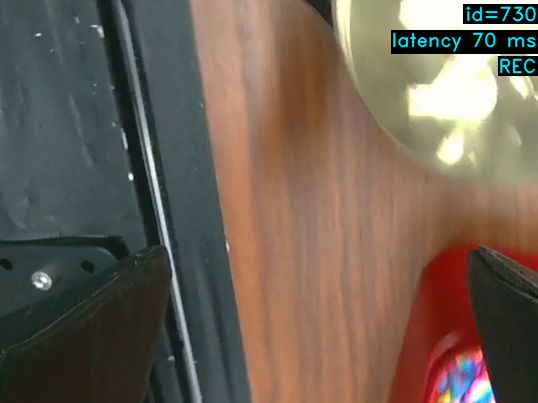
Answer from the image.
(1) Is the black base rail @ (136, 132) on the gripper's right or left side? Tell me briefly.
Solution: The answer is left.
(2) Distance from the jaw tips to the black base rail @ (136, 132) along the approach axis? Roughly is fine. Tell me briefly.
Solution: Approximately 75mm.
